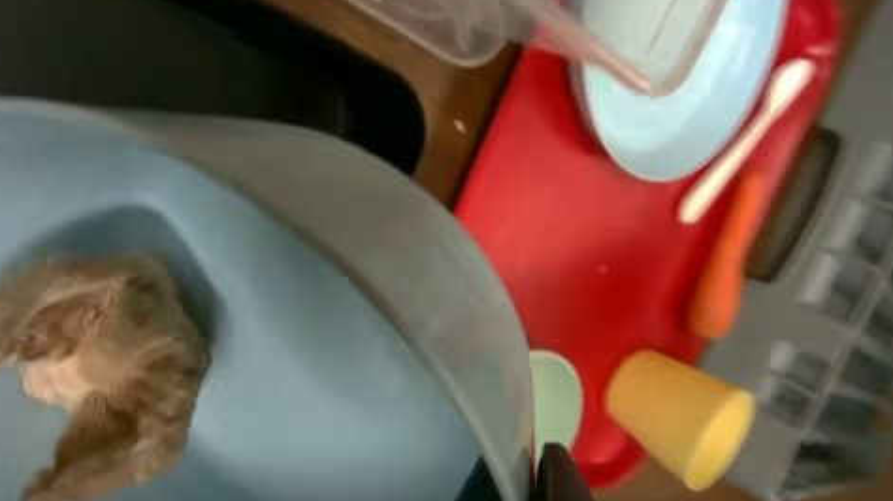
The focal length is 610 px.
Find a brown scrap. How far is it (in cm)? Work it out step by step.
Location: (89, 368)
Endpoints: (39, 260), (141, 481)
Apparent span = √((141 − 39)² + (481 − 260)²) = 243 px
Real span ≈ 4.7 cm
Depth = focal length × real span / apparent span = 610 × 4.7 / 243 = 11.8 cm
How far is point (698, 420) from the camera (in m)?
0.390
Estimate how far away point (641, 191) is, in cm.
38.9
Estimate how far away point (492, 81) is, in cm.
28.2
